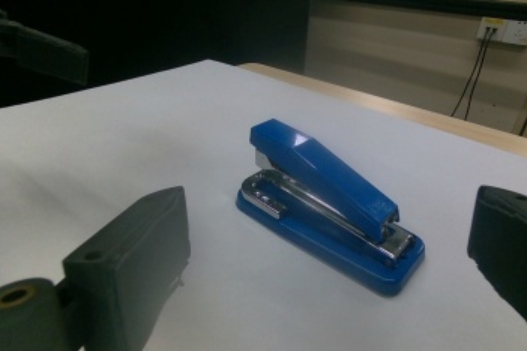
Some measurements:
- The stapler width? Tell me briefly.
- Width-wise, the stapler comes in at 2.3 in.
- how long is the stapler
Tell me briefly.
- At full length, the stapler measures close to 5.1 in.
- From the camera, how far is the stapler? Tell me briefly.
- The distance from the camera to the stapler is 7.8 in.
